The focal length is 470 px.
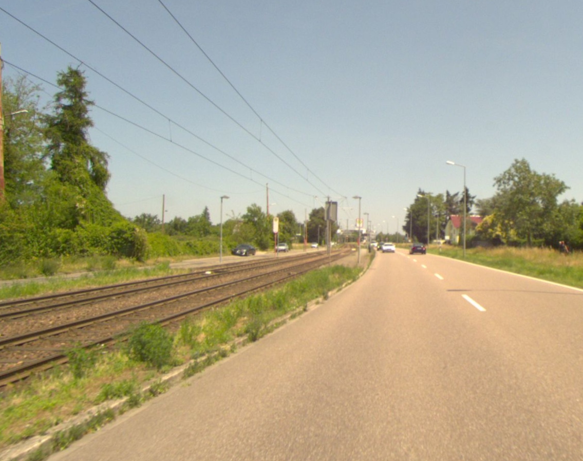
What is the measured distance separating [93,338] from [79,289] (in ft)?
27.6

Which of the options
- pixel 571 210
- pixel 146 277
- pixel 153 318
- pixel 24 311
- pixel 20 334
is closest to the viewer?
pixel 20 334

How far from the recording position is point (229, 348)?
7.30 meters

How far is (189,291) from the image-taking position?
17.3 metres

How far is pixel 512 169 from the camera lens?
150 ft

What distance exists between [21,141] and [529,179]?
48.2 meters

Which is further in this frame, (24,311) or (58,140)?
(58,140)

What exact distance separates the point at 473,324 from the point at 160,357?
5.63 m

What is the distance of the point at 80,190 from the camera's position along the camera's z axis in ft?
145

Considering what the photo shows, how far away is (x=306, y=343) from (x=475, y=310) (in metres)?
4.66

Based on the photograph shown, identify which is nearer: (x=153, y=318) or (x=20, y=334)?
(x=20, y=334)

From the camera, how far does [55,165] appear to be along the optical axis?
4670 cm

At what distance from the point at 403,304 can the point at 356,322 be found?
2651mm

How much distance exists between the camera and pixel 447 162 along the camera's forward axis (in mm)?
39994

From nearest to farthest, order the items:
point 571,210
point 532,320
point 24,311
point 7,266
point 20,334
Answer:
point 532,320
point 20,334
point 24,311
point 7,266
point 571,210

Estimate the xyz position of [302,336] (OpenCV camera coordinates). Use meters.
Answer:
(0.30, 1.91, 8.54)

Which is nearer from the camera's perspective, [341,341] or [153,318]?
[341,341]

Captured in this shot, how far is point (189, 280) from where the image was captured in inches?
873

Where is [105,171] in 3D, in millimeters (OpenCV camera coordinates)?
(-16164, -5390, 48832)

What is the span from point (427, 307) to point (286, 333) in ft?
13.4

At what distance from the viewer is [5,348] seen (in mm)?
8368

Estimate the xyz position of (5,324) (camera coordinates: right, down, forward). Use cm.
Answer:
(-557, 195, 1117)

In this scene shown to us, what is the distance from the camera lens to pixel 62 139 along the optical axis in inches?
1848
